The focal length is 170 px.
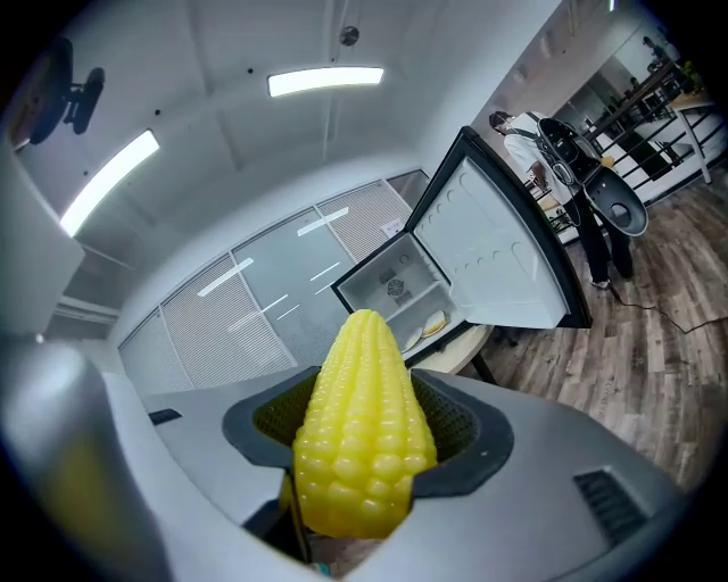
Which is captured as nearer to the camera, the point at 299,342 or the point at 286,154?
the point at 299,342

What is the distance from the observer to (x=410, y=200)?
8.441 ft

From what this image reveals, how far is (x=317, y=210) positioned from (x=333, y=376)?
221.2cm

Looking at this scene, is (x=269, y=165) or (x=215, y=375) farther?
(x=269, y=165)

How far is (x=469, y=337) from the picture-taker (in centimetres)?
57.8

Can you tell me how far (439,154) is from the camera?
2.241 metres

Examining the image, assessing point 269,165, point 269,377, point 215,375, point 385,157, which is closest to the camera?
point 269,377

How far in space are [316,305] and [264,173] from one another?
203.7 cm

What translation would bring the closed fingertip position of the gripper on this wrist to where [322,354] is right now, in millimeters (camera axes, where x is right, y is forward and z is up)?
(-409, 1475, -603)

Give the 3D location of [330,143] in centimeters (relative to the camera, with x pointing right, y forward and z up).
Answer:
(-56.7, 229.4, 233.5)

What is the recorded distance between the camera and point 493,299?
0.434 m

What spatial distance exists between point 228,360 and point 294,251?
134.9 cm

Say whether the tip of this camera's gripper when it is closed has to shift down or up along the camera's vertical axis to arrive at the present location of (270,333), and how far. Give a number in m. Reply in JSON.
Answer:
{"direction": "down", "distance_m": 0.410}

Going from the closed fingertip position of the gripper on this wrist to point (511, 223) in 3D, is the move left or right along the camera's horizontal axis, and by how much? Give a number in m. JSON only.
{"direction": "right", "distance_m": 0.289}

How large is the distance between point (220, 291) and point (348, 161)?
248.8 centimetres

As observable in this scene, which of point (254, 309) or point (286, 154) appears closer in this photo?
point (254, 309)

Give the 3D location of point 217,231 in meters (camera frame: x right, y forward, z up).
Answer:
(-1.800, 1.664, 0.679)

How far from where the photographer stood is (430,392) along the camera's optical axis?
8.3 centimetres

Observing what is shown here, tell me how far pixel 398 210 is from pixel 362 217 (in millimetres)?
535

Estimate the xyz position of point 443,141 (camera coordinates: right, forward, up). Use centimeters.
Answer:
(120.5, 205.3, 225.6)

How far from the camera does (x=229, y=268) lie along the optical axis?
1.615m

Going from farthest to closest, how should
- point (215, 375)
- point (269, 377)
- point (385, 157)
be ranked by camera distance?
point (385, 157) > point (215, 375) > point (269, 377)

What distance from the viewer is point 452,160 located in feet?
0.920

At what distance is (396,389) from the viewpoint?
9.0 centimetres

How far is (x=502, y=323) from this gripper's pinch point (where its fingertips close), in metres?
0.457

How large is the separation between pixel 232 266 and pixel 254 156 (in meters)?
1.698

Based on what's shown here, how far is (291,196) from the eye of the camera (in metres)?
1.963
